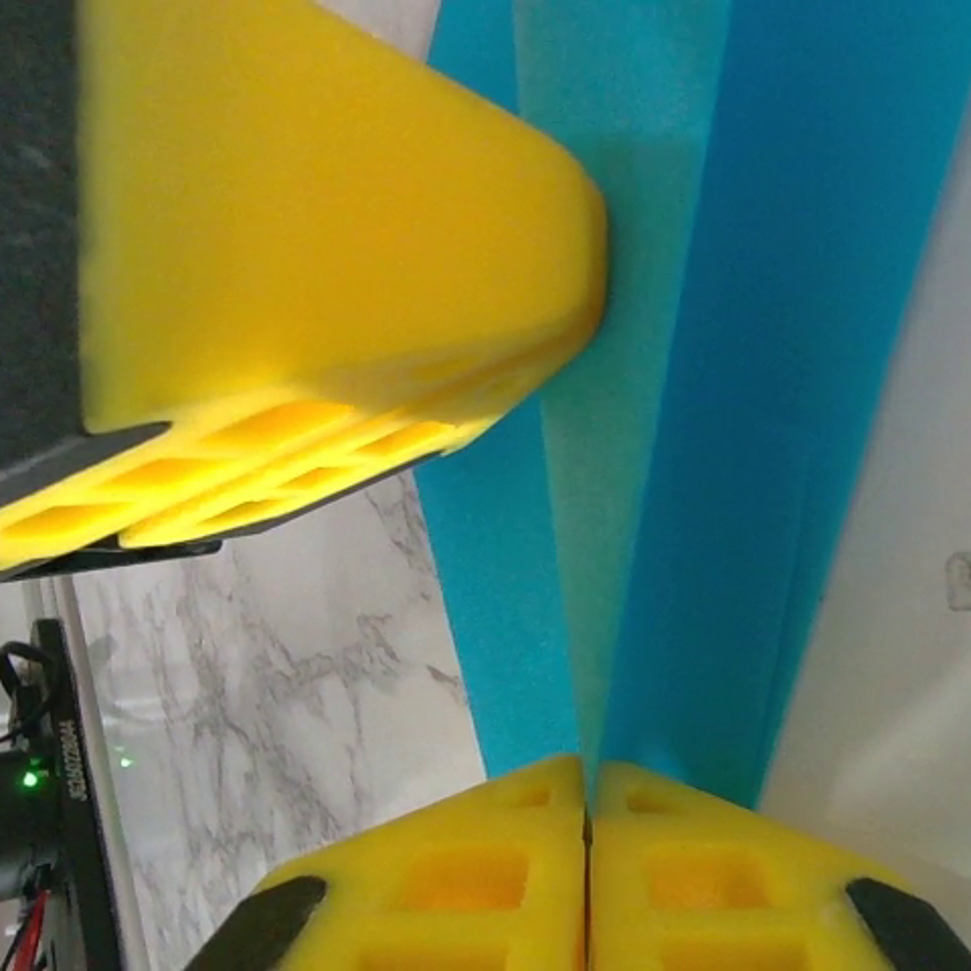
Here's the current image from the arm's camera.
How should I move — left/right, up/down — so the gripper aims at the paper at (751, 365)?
15 millimetres right and 51 millimetres up
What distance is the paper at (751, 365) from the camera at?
approximately 76 millimetres
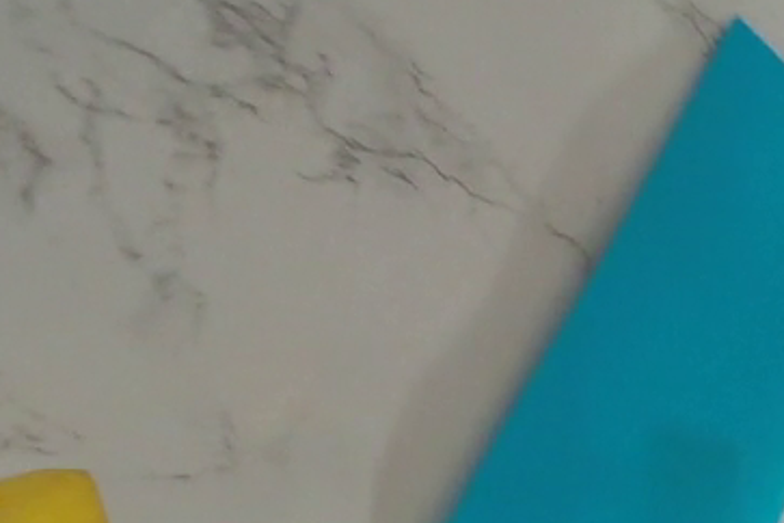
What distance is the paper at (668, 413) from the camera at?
approximately 234 millimetres
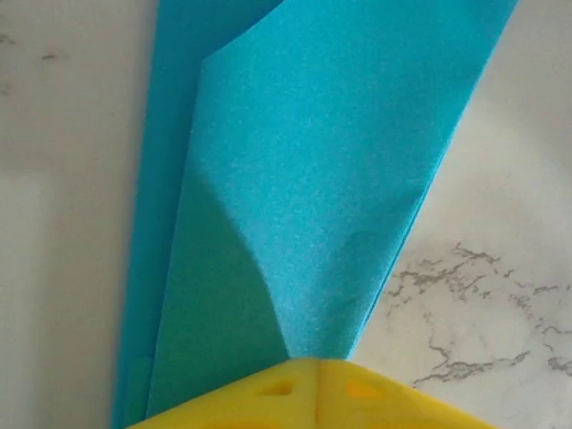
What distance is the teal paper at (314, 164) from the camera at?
approximately 89 millimetres
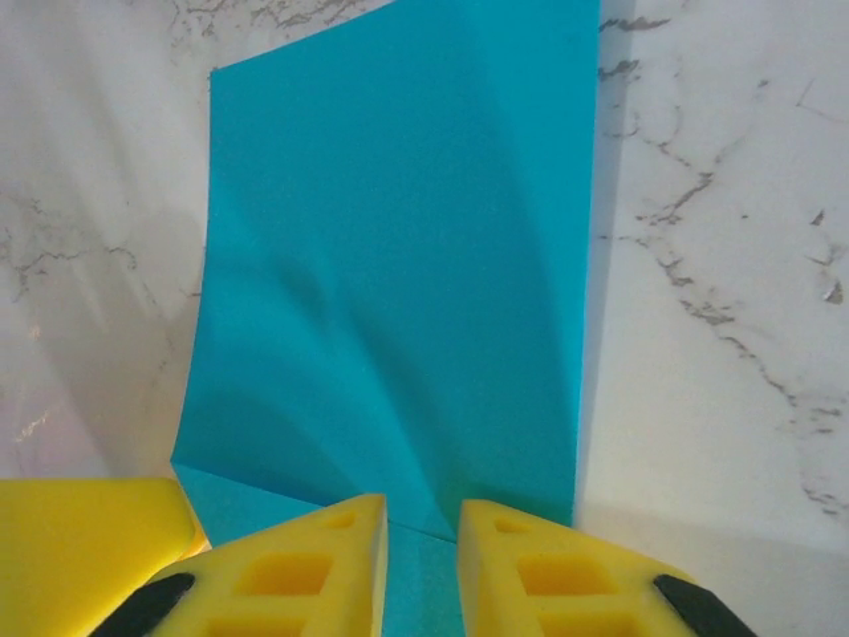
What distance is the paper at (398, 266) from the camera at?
approximately 102 millimetres
